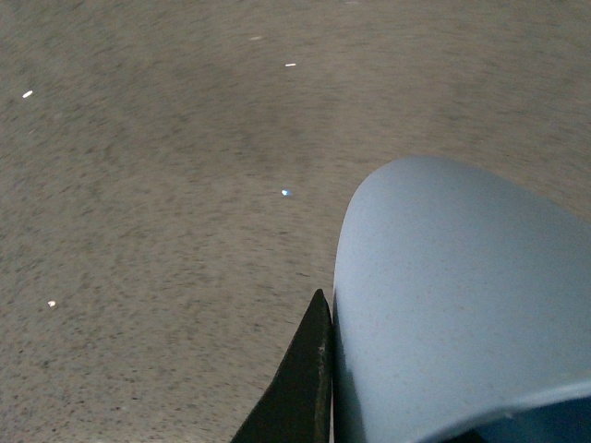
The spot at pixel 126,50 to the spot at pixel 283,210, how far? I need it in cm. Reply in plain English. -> It's about 18.5 centimeters.
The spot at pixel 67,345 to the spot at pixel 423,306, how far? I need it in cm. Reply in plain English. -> It's about 29.1 centimeters.
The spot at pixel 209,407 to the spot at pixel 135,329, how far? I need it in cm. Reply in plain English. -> It's about 8.0 centimeters.
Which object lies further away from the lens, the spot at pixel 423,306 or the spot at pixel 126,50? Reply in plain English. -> The spot at pixel 126,50 is more distant.
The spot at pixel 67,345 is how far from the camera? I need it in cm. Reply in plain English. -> That's 27.2 centimeters.
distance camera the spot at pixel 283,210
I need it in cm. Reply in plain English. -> Maybe 28.2 centimeters.
